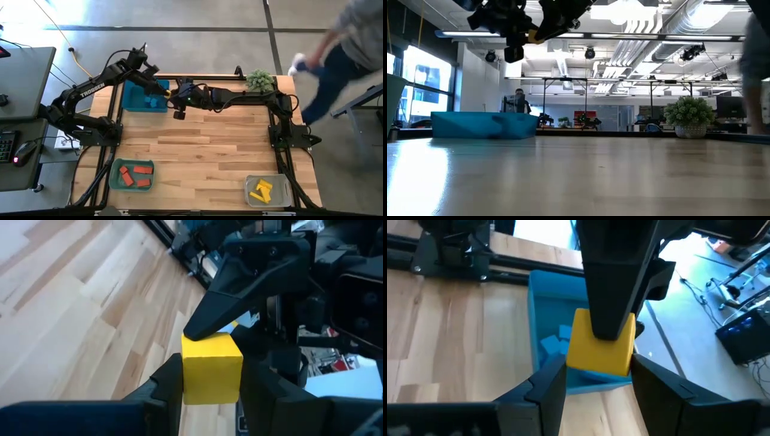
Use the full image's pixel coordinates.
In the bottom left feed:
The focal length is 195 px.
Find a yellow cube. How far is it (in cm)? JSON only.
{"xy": [210, 367], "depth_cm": 9.4}
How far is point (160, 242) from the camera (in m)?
0.622
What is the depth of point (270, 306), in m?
0.159
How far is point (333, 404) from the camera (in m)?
0.042
